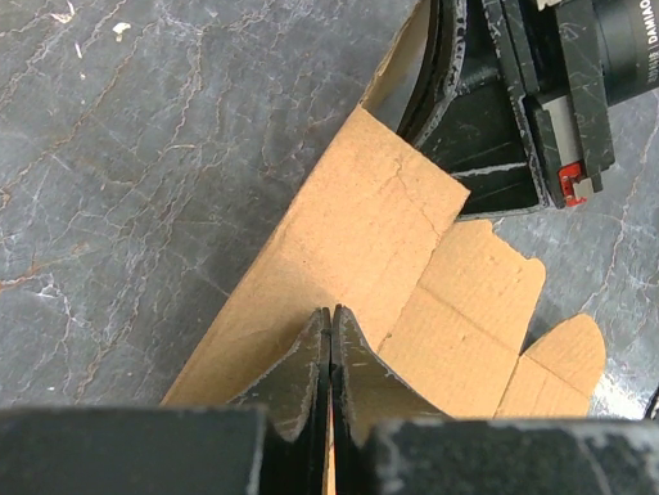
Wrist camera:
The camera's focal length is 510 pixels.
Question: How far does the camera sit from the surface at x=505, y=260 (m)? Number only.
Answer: 0.277

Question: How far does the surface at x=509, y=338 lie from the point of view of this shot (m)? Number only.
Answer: 0.268

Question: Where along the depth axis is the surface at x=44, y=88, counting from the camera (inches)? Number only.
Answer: 8.9

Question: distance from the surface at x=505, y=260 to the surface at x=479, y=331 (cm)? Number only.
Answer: 4.3

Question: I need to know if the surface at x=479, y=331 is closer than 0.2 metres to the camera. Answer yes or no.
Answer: No

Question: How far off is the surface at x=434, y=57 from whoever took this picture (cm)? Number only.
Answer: 19.2

